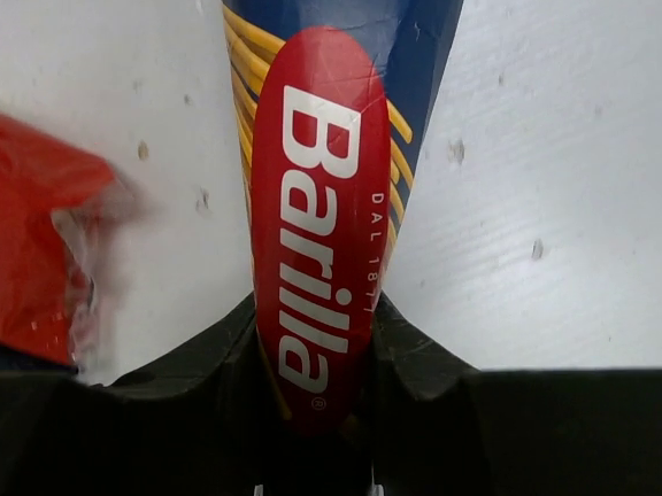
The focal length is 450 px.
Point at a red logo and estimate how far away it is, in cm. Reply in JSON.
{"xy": [322, 128], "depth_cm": 8.3}
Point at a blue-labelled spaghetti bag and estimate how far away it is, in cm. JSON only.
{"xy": [339, 44], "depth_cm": 7.9}
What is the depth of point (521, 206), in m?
0.156
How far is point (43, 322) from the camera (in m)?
0.152
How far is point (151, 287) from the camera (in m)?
0.171
